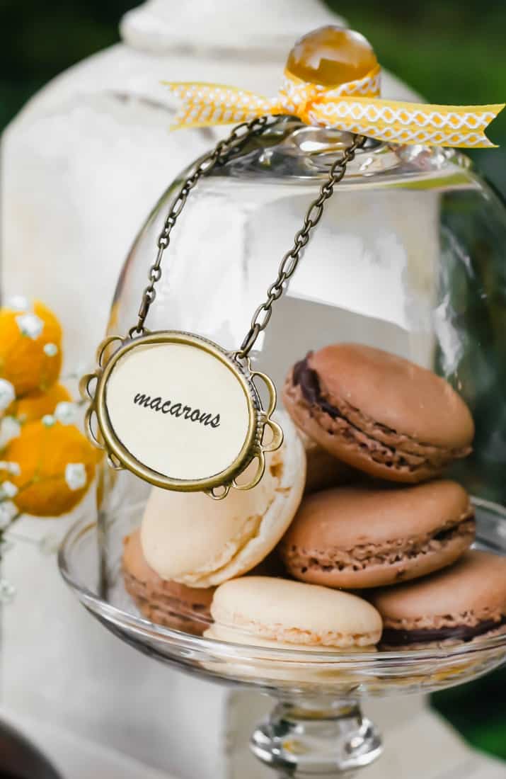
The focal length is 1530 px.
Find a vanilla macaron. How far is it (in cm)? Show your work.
Position in the image: (292, 615)
Opposite edges: (211, 605), (381, 625)
Size in pixels = √((381 − 211)² + (625 − 605)²) = 171 px
True size ≈ 3.9 cm
Distance = focal length × true size ÷ size in pixels = 1530 × 3.9 ÷ 171 = 34.9 cm
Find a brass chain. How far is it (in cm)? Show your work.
Position in the image: (287, 258)
Opposite edges: (133, 336), (355, 137)
Size in pixels = √((355 − 133)² + (336 − 137)²) = 298 px
True size ≈ 7.2 cm
Distance = focal length × true size ÷ size in pixels = 1530 × 7.2 ÷ 298 = 37.0 cm
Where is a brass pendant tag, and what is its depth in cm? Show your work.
Position in the image: (180, 413)
Opposite edges: (87, 375), (271, 450)
Size in pixels = √((271 − 87)² + (450 − 375)²) = 199 px
True size ≈ 4.4 cm
Distance = focal length × true size ÷ size in pixels = 1530 × 4.4 ÷ 199 = 33.8 cm
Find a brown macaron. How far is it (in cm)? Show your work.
Position in the image: (378, 534)
Opposite edges: (279, 549), (473, 518)
Size in pixels = √((473 − 279)² + (549 − 518)²) = 196 px
True size ≈ 4.5 cm
Distance = focal length × true size ÷ size in pixels = 1530 × 4.5 ÷ 196 = 35.1 cm
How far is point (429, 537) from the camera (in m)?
0.354
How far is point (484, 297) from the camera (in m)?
0.402
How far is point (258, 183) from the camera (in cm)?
38.3
